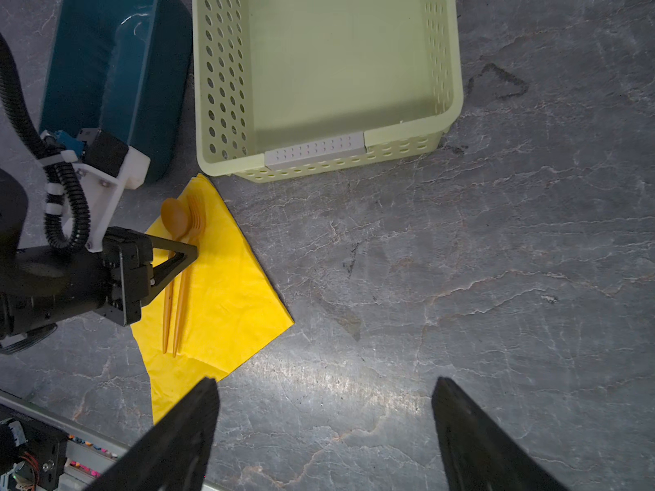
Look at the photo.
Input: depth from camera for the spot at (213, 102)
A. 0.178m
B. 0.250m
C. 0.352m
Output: B
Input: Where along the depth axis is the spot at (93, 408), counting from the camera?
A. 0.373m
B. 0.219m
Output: A
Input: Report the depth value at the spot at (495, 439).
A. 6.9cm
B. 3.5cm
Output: A
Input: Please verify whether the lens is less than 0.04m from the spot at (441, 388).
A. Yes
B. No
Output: B
